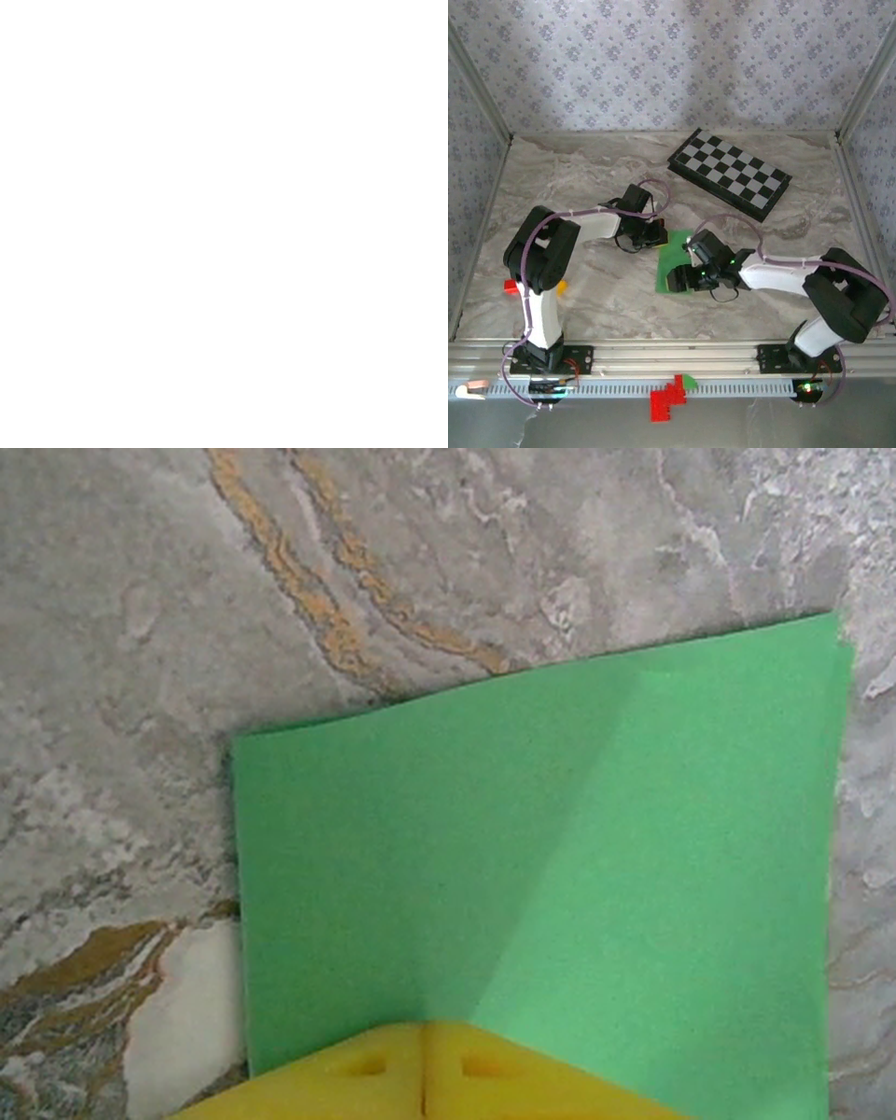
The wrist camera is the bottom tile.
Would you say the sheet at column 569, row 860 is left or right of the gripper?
Right!
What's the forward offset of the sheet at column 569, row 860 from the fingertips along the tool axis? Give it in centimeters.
The sheet at column 569, row 860: 1.7 cm.
